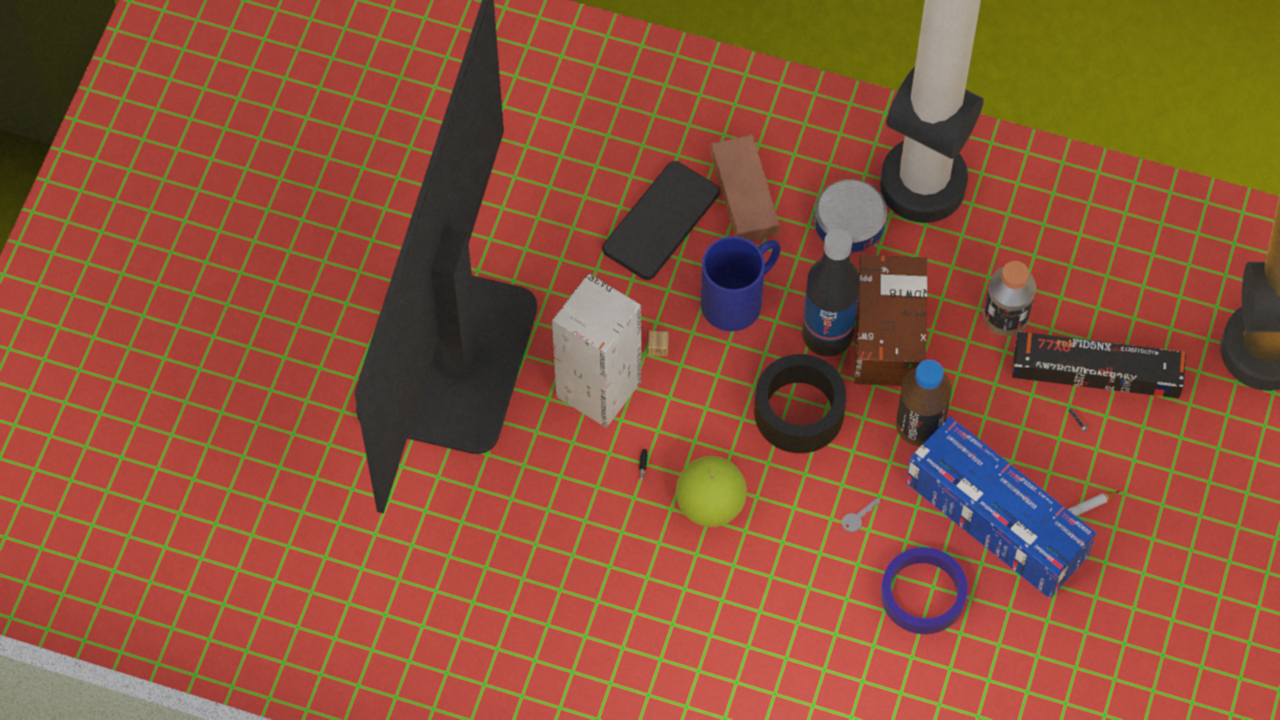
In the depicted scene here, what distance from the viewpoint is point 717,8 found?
189.66 inches

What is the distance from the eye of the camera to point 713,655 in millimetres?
3583

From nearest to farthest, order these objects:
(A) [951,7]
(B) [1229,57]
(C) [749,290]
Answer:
(A) [951,7] → (C) [749,290] → (B) [1229,57]

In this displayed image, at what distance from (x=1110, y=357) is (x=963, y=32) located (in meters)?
0.462

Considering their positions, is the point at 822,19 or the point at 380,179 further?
the point at 822,19

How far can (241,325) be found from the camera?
376.3 cm

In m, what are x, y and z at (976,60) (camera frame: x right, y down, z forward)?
(0.501, -0.446, 4.777)

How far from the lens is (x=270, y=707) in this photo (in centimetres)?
355.7

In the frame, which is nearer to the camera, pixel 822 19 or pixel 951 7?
pixel 951 7

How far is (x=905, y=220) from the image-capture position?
382.4 cm

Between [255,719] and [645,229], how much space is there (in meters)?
0.835

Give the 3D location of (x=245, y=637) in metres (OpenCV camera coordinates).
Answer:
(-0.442, 0.311, 3.593)

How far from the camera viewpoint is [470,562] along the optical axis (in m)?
3.632

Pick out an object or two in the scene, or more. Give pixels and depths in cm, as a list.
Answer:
- bottle (831, 298): 361.6 cm

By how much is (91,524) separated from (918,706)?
95.9 centimetres

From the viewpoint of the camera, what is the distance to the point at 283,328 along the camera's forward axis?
3762 millimetres

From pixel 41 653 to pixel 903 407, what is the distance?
100.1 cm

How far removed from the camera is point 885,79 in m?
4.763
